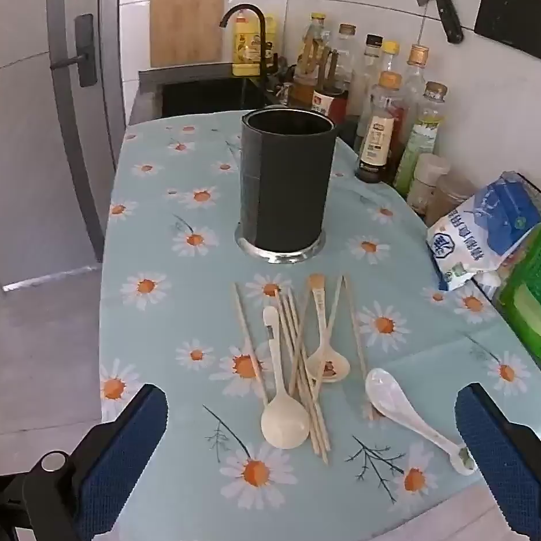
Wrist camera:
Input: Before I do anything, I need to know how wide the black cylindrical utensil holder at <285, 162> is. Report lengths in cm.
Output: 10
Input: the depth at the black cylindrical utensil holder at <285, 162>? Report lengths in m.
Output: 0.35
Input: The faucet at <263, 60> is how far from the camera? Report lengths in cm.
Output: 101
